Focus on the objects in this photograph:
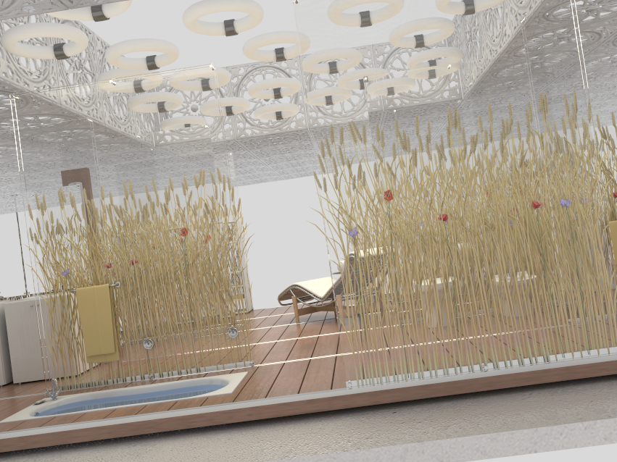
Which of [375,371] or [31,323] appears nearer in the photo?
[375,371]

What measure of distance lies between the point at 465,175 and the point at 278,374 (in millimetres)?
2149

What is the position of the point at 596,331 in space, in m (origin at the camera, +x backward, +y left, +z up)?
(-4.04, -1.82, -0.64)

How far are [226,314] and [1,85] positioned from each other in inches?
118

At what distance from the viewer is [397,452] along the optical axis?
11.3ft

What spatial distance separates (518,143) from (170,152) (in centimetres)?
291

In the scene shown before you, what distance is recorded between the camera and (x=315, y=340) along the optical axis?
641cm

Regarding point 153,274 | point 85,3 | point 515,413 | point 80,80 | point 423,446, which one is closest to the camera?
point 423,446

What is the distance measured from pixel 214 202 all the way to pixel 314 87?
1.70 metres

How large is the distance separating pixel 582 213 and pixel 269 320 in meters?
5.38

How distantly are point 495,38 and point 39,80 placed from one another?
4.64 m

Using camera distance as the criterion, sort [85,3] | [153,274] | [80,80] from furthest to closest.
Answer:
[80,80] → [153,274] → [85,3]

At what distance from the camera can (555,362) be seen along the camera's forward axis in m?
4.08

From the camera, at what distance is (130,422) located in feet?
14.0

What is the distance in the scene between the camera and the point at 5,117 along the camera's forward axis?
7.13 metres

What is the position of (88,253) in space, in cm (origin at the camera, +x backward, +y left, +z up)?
(-557, 189, -20)

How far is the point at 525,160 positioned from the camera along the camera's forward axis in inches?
161

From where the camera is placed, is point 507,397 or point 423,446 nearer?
point 423,446

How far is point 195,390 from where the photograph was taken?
504 centimetres

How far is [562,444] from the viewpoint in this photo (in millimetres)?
3397

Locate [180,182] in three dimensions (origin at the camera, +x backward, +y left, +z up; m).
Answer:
(-5.52, 1.09, 0.41)

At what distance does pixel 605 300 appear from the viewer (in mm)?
4042

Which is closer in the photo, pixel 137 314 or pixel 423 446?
pixel 423 446
